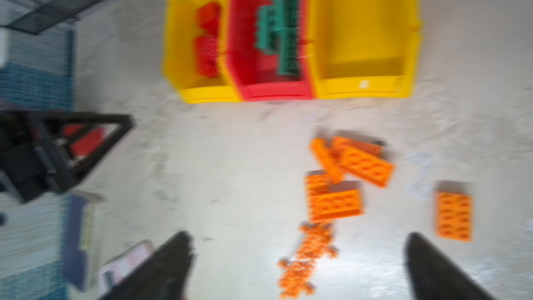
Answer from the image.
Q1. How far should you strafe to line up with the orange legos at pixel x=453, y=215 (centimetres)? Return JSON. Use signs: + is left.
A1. {"left_cm": -17.9}

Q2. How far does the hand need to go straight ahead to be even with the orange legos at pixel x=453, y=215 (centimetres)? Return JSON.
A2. {"value_cm": 11.6}

